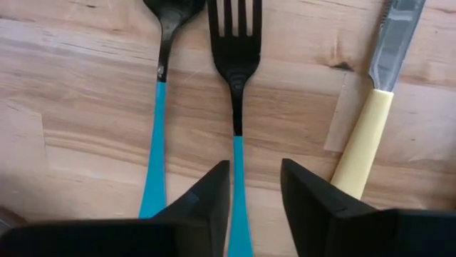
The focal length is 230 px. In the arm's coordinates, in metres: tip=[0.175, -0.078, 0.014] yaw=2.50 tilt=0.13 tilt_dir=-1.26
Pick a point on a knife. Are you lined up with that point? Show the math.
Knife: pixel (370, 107)
Spot straight below the gripper: (256, 149)
Offset right in the image ≈ 0.057 m
Offset up in the image ≈ 0.027 m
Image right, in the arm's axes = (cos(yaw), sin(yaw)) = (cos(2.50), sin(2.50)) = (-0.801, 0.598)
Image up, in the arm's axes = (-sin(yaw), cos(yaw)) = (-0.598, -0.801)
Move = offset right × image right + offset up × image up = 0.057 × (-0.801, 0.598) + 0.027 × (-0.598, -0.801) = (-0.062, 0.012) m
New position = tip + move = (0.175, -0.078) + (-0.062, 0.012) = (0.113, -0.066) m
Length of the move = √((-0.062)² + 0.012²) = 0.063 m
Lined up (within 0.02 m)? 0.063 ≥ 0.02, so no
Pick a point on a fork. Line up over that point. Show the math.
Fork: pixel (236, 78)
Spot straight below the gripper: (256, 149)
Offset right in the image ≈ -0.012 m
Offset up in the image ≈ 0.040 m
Image right, in the arm's axes = (cos(yaw), sin(yaw)) = (cos(2.50), sin(2.50)) = (-0.801, 0.598)
Image up, in the arm's axes = (-sin(yaw), cos(yaw)) = (-0.598, -0.801)
Move = offset right × image right + offset up × image up = -0.012 × (-0.801, 0.598) + 0.040 × (-0.598, -0.801) = (-0.014, -0.039) m
New position = tip + move = (0.175, -0.078) + (-0.014, -0.039) = (0.161, -0.117) m
Length of the move = √((-0.014)² + (-0.039)²) = 0.041 m
Lined up before the move (within 0.02 m)? 0.041 ≥ 0.02, so no
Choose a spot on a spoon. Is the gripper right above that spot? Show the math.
Spoon: pixel (158, 107)
Spot straight below the gripper: (256, 149)
Offset right in the image ≈ -0.055 m
Offset up in the image ≈ 0.025 m
Image right, in the arm's axes = (cos(yaw), sin(yaw)) = (cos(2.50), sin(2.50)) = (-0.801, 0.598)
Image up, in the arm's axes = (-sin(yaw), cos(yaw)) = (-0.598, -0.801)
Move = offset right × image right + offset up × image up = -0.055 × (-0.801, 0.598) + 0.025 × (-0.598, -0.801) = (0.029, -0.053) m
New position = tip + move = (0.175, -0.078) + (0.029, -0.053) = (0.204, -0.131) m
Length of the move = √(0.029² + (-0.053)²) = 0.060 m
Lined up (within 0.02 m)? 0.060 ≥ 0.02, so no
